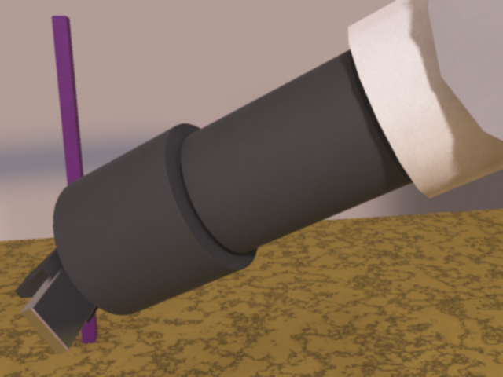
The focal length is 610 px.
Seen from the camera, which is farther off, the point at (195, 164) or the point at (460, 320)? Answer: point at (460, 320)
Of the point at (233, 345) and the point at (159, 258), which lies nearer to the camera? Answer: point at (159, 258)
closer to camera: the point at (251, 347) or the point at (283, 294)? Answer: point at (251, 347)
